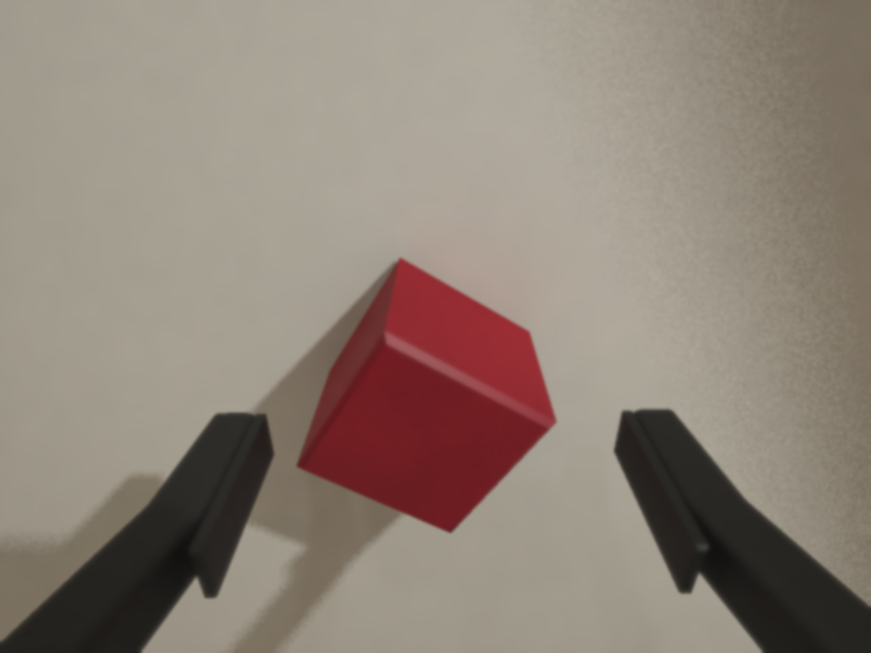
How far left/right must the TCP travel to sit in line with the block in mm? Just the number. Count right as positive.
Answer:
-3
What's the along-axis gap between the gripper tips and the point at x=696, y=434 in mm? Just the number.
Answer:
44
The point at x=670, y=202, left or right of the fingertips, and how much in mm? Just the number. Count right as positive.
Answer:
56
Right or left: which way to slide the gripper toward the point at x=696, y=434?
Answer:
right
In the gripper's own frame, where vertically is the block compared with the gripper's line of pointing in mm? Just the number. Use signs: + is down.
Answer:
-5
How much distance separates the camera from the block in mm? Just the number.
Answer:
103
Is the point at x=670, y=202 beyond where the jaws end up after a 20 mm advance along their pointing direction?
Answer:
yes
